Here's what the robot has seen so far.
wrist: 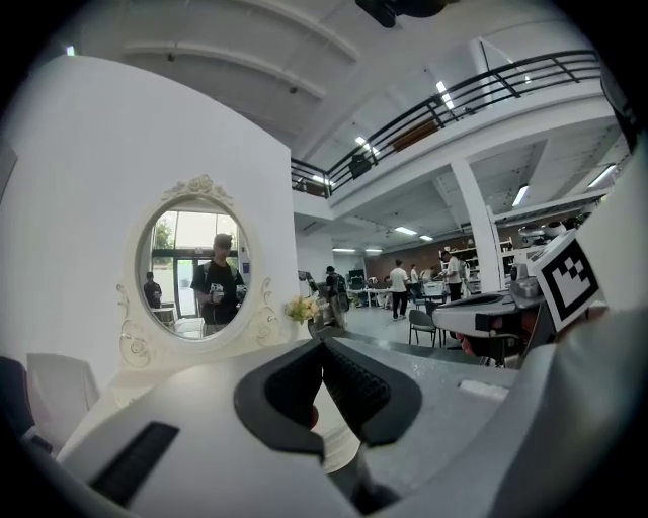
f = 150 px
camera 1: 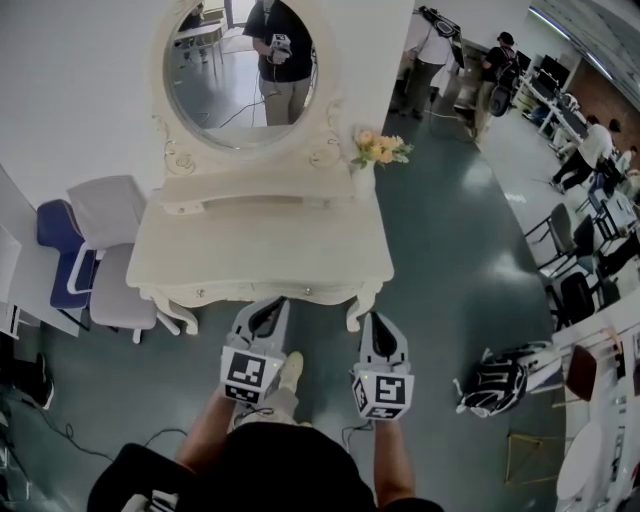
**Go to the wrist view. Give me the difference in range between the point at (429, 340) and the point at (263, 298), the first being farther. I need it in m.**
1.73 m

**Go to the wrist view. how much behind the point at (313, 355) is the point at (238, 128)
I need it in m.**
0.56 m

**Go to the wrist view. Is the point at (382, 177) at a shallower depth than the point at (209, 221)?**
no

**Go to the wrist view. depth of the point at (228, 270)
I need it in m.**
0.58 m

